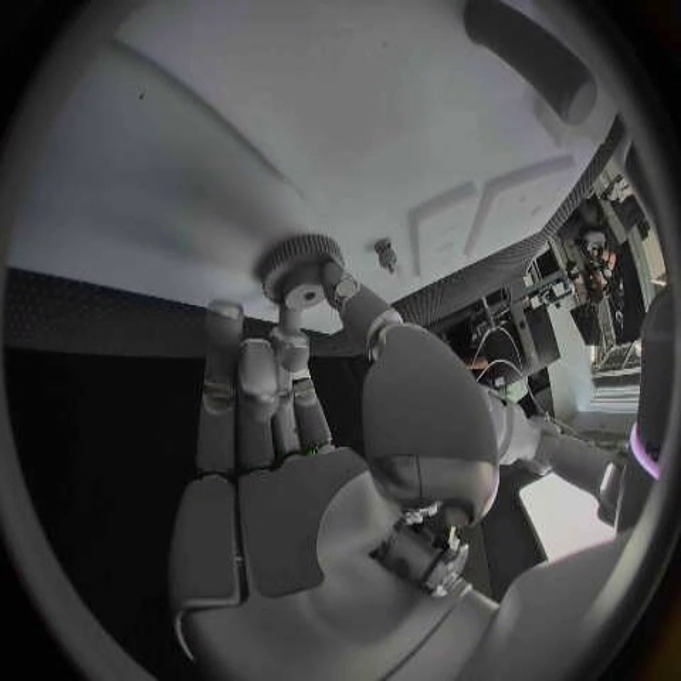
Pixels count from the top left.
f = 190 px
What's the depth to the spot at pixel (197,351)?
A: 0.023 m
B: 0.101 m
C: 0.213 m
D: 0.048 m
C
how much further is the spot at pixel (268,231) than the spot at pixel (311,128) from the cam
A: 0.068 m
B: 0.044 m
B
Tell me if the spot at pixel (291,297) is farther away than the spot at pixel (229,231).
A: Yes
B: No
A
